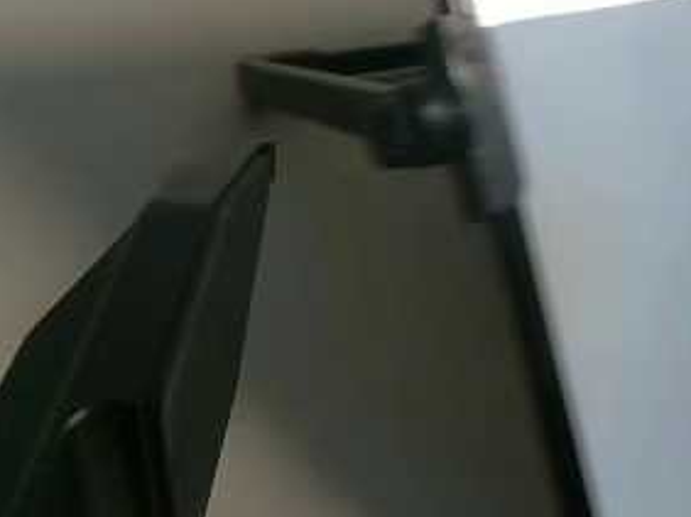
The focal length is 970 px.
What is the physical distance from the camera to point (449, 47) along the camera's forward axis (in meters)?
0.129

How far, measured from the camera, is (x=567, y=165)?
13.5 centimetres

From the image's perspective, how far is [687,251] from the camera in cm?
14.4

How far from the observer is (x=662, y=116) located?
14.1 centimetres

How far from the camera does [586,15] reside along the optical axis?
0.137 m
